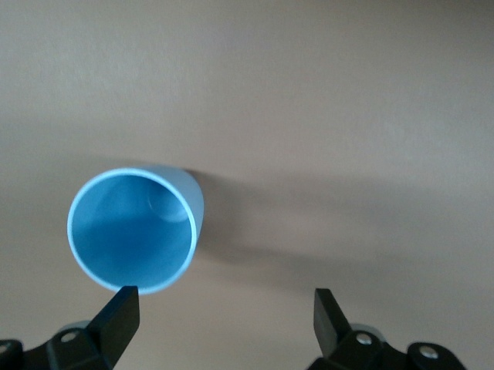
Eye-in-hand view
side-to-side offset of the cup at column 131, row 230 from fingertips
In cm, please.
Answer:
Left 8.3 cm
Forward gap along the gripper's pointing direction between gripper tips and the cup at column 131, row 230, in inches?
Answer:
3.1 in
